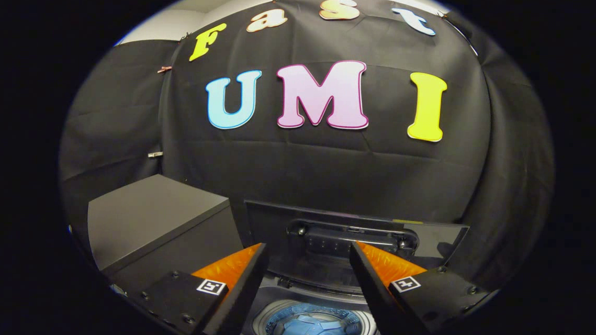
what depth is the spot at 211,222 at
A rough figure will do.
10 inches from the camera.
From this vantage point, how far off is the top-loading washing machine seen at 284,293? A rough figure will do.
That's 11 inches.
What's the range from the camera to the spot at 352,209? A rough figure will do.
I'd estimate 28 inches.
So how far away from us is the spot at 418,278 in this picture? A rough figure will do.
That's 2 inches.
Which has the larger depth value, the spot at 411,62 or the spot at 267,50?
The spot at 267,50 is more distant.
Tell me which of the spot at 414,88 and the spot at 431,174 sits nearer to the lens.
Closer: the spot at 414,88
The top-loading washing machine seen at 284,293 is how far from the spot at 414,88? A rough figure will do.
Roughly 33 inches in a straight line.
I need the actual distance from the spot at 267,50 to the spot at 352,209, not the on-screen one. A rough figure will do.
Just about 37 inches.
